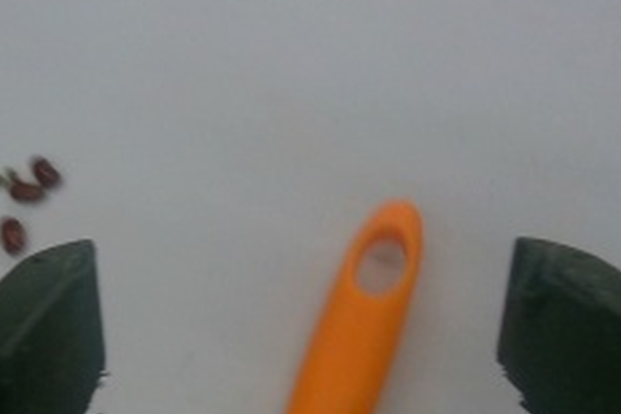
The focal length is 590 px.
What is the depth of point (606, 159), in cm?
20.8
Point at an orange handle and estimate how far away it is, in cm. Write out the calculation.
Pixel: (342, 391)
Opposite edges: (291, 391), (375, 409)
Size in pixels = √((375 − 291)² + (409 − 391)²) = 86 px
Physical size ≈ 2.5 cm
Distance from the camera = focal length × physical size / size in pixels = 590 × 2.5 / 86 = 17.2 cm
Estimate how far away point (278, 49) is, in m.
0.25
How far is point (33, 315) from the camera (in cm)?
7.6
